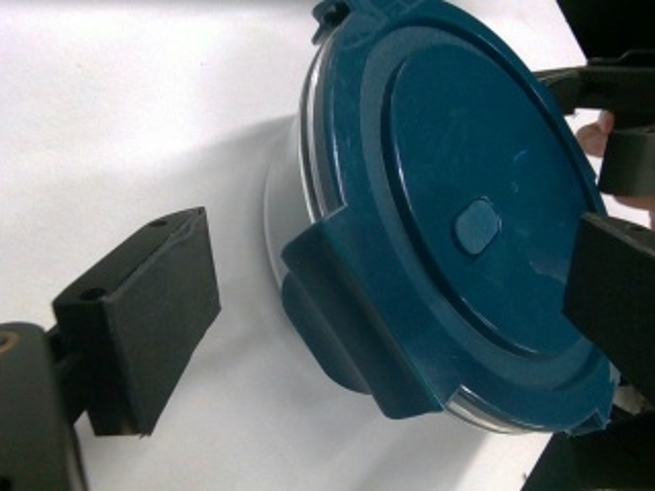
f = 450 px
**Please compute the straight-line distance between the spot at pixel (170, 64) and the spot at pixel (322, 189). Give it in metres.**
0.098 metres.

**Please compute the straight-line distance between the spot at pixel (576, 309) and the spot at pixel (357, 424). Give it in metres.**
0.096 metres.

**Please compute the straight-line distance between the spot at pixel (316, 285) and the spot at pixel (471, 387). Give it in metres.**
0.048 metres.

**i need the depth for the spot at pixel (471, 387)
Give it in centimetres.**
10.7 centimetres.

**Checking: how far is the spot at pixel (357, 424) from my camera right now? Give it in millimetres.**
162 millimetres.

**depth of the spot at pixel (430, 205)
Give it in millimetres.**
121 millimetres.

